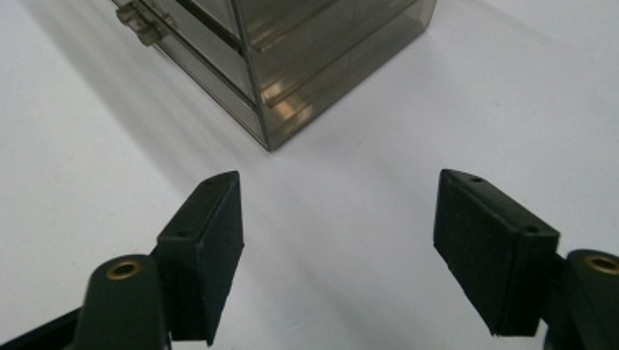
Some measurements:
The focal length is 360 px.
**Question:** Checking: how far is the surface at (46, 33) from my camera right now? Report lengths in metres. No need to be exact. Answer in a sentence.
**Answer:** The camera is separated from the surface at (46, 33) by 0.24 metres.

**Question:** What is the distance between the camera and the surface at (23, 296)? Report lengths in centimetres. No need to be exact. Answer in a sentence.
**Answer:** Relative to the camera, the surface at (23, 296) sits at a depth of 16 centimetres.

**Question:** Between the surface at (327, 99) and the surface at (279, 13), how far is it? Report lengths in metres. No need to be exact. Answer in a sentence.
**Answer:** Measured point to point, the surface at (279, 13) and the surface at (327, 99) are 0.07 metres apart.

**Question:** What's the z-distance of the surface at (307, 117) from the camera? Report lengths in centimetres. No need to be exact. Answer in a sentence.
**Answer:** The distance between the lens and the surface at (307, 117) is 19 centimetres.

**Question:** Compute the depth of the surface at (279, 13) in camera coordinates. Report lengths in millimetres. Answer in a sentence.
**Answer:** The surface at (279, 13) is at a depth of 133 millimetres.

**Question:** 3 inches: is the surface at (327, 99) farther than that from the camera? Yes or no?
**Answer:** yes

